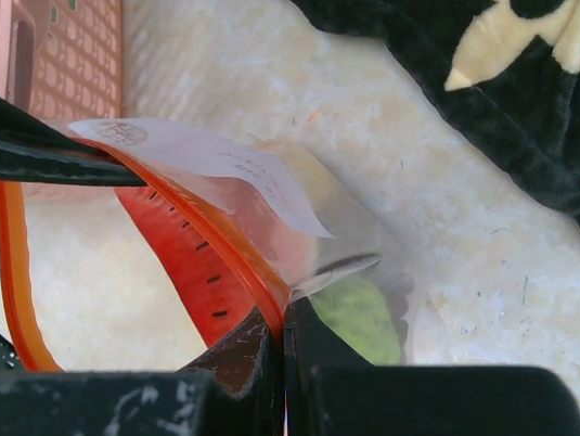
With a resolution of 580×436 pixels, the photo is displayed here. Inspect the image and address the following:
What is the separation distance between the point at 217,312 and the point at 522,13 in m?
0.245

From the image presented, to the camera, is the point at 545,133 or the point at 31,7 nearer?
the point at 31,7

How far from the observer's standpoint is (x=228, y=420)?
37mm

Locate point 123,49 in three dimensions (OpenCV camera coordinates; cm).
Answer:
(-16.4, -16.6, 42.1)

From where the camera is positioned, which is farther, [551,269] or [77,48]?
[551,269]

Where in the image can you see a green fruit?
[356, 317]

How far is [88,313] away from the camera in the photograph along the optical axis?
1.349ft

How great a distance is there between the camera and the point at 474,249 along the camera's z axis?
37.1 centimetres

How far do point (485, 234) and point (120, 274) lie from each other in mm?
340

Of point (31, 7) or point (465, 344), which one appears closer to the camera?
point (31, 7)

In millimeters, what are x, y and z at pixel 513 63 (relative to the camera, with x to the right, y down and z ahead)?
(148, -102, 279)

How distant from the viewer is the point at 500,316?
0.365m

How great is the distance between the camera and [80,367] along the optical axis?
0.410 meters

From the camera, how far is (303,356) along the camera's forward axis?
8.0cm

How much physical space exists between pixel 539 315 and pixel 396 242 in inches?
5.43

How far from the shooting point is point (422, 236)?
0.377 m

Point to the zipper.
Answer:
[9, 259]

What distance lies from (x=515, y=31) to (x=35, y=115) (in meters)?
0.312

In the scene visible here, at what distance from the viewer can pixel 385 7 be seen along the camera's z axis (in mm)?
321

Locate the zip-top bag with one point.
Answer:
(356, 242)
